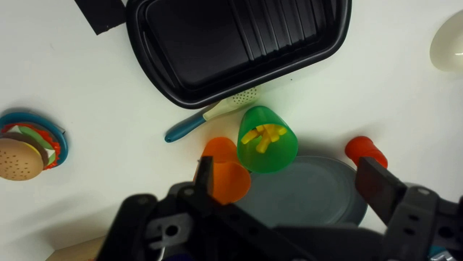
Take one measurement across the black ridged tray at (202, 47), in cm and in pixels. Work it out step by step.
Actual span ≈ 24.0 cm
Edges: (135, 55), (331, 55)
Span in the image = 331 - 135 = 196 px
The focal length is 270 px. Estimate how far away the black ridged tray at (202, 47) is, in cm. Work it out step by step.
Depth = focal length × actual span / span in the image = 270 × 24.0 / 196 = 33.1 cm
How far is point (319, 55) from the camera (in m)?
0.332
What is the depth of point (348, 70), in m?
0.374
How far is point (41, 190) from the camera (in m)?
0.449
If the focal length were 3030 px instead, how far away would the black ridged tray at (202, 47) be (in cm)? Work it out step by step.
Depth = focal length × actual span / span in the image = 3030 × 24.0 / 196 = 371.0 cm
